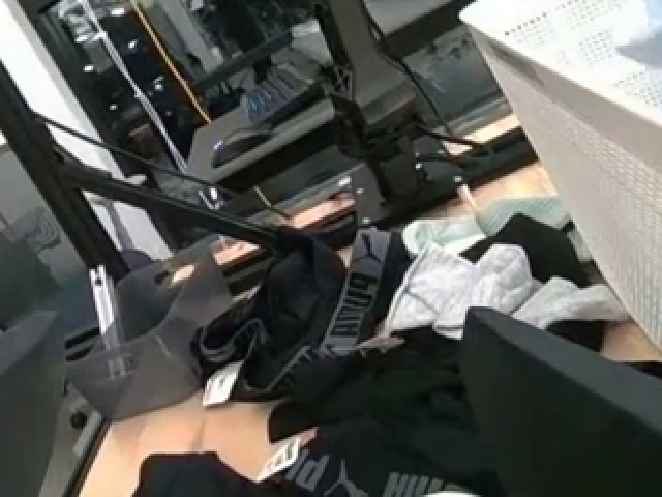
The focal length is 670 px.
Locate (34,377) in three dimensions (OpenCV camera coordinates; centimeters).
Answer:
(-4.0, 1.7, 8.5)

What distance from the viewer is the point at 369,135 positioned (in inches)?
29.12

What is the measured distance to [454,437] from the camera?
40.5cm

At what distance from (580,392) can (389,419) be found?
0.365 metres

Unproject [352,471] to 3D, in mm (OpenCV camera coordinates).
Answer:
(11, 135, 420)

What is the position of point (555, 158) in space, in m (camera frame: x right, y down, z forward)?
(0.121, -0.050, 0.394)

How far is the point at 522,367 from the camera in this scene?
0.311 ft

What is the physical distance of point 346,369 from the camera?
51.9 cm

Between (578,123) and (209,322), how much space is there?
0.472 metres

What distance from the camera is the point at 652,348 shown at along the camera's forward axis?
0.434 metres

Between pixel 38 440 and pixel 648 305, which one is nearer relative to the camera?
pixel 38 440

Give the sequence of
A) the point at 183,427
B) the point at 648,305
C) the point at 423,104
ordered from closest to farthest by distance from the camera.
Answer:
the point at 648,305 → the point at 183,427 → the point at 423,104

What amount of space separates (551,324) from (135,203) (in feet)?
1.664

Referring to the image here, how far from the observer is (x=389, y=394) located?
462mm

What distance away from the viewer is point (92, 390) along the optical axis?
661 millimetres

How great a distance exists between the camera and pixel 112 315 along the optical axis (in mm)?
765

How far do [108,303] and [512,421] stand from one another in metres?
0.744

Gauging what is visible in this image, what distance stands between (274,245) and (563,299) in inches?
15.53

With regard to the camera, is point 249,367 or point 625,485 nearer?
point 625,485

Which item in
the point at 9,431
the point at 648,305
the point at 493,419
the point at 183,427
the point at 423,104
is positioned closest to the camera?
the point at 9,431

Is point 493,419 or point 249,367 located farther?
point 249,367

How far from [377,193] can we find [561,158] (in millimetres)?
487

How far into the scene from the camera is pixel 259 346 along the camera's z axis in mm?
604
